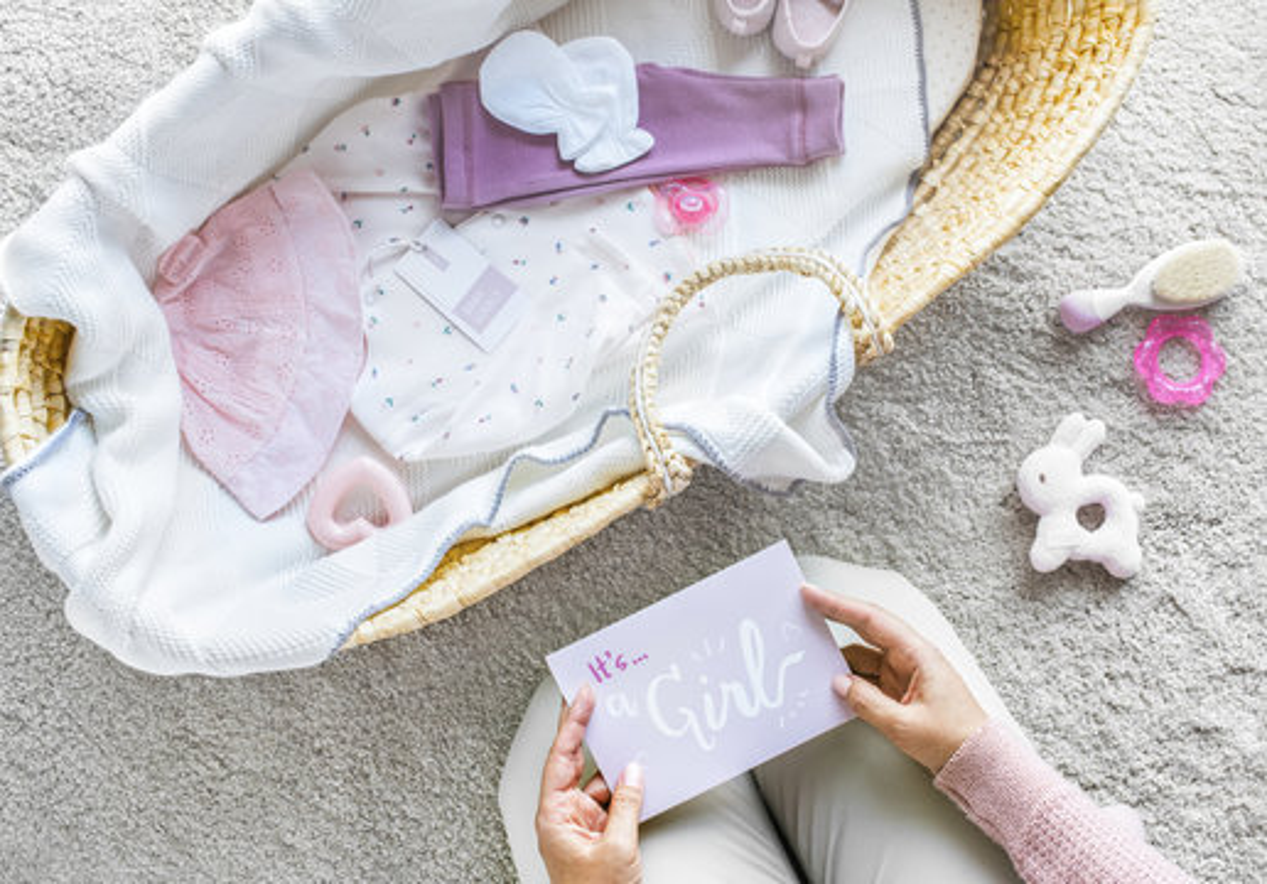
Not the length, the width: how wide is the clothing tag in inches? A rough figure will do. Tell me briefly.
It measures about 2 in.
Give me a length estimate for the baby hair brush. I need it in inches. A rough figure will do. Tell me briefly.
Roughly 6 in at its longest.
What is the longest dimension of the greeting card in inches? A rough figure will do. Tell me briefly.
I make the greeting card about 7 in.
How long is the clothing tag in actual size in inches? A rough figure will do. Tell me briefly.
Probably 4 in.
